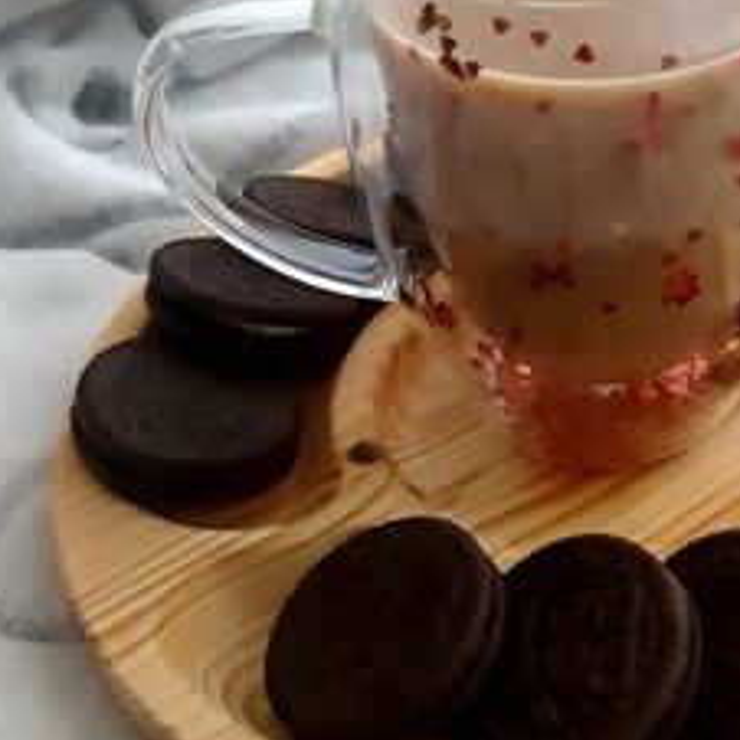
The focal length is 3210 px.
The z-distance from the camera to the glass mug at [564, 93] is 53.9 centimeters.
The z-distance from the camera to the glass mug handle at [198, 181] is 60.1 centimeters.
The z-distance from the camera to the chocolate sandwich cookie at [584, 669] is 53.6 centimeters.
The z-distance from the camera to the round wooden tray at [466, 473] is 60.3 centimeters.
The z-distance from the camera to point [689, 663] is 53.4 centimeters.
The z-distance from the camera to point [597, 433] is 59.9 centimeters.
